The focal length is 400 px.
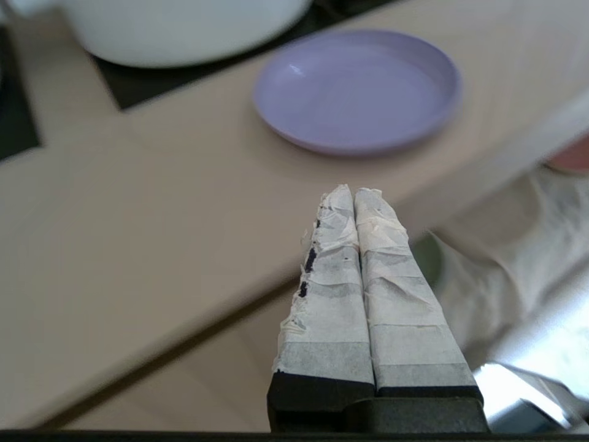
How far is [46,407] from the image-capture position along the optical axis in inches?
10.10

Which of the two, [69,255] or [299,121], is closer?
[69,255]

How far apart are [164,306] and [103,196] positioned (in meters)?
0.14

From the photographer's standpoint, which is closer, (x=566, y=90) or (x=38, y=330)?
(x=38, y=330)

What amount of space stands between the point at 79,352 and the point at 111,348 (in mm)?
22

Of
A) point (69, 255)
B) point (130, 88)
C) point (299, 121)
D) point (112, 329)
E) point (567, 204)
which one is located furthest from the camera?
point (567, 204)

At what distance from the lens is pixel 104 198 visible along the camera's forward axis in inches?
14.40

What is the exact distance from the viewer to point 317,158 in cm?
36.1

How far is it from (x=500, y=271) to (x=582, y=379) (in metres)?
0.51

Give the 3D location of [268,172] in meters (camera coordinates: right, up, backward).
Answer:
(-0.022, 0.043, -0.359)

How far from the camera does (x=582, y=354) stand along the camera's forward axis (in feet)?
3.31

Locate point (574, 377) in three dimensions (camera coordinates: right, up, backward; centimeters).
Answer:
(73.3, -41.1, -98.0)

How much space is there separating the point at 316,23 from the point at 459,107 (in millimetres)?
256

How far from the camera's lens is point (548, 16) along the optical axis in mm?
490

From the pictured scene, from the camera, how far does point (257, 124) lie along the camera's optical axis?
0.40 metres

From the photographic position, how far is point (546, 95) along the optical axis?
0.39 metres

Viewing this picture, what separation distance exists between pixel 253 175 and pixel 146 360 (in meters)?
0.17

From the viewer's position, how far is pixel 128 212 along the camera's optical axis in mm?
350

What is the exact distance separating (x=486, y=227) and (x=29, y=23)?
2.860 feet

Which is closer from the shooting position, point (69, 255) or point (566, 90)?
point (69, 255)

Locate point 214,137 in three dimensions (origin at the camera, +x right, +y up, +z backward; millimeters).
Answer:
(-78, 82, -401)

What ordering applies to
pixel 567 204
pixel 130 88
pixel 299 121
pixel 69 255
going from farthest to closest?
pixel 567 204, pixel 130 88, pixel 299 121, pixel 69 255

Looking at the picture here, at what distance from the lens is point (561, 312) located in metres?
1.06
